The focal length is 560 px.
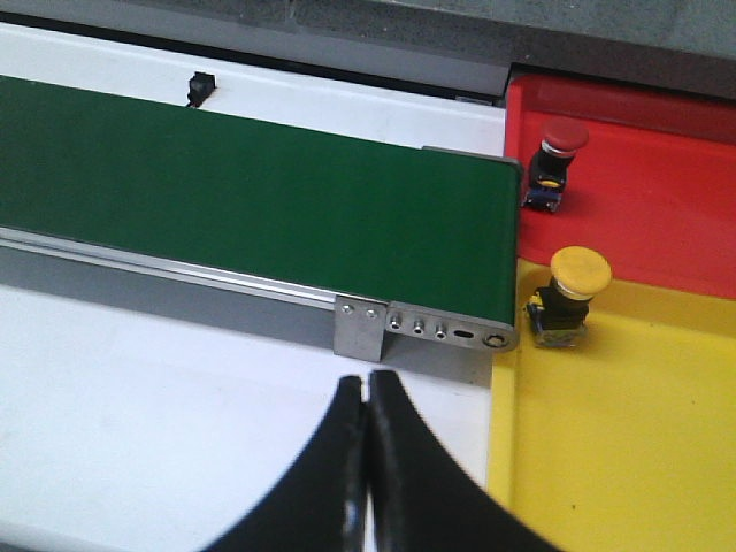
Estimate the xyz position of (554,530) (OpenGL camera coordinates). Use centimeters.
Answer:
(11.0, -15.5, -33.0)

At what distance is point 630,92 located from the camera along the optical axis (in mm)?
557

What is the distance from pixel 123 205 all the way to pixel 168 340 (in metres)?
0.098

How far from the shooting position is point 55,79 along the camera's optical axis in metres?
0.585

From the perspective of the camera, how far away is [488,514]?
0.067 metres

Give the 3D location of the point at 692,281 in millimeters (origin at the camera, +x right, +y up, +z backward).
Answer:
(239, -13, -416)

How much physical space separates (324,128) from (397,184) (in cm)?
17.7

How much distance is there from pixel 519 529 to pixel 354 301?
287 mm

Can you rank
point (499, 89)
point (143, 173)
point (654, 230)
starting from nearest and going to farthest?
point (143, 173) < point (654, 230) < point (499, 89)

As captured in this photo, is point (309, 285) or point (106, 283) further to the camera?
point (106, 283)

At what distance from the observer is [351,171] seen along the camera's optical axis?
1.376 feet

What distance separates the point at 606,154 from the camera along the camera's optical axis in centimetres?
55.2

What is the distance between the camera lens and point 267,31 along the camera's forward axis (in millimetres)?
594

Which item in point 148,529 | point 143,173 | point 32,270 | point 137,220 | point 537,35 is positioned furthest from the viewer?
point 537,35

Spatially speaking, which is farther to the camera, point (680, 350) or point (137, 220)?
point (680, 350)

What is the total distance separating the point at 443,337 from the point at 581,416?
0.113 m

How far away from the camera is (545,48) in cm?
53.1

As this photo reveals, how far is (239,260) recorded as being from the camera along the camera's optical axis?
360 mm

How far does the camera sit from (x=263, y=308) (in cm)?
42.2

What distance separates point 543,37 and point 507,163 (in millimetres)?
166

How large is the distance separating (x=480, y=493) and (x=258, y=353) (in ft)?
1.111

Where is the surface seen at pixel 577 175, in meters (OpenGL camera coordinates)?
(0.199, 0.082, -0.531)

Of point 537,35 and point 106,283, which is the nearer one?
point 106,283
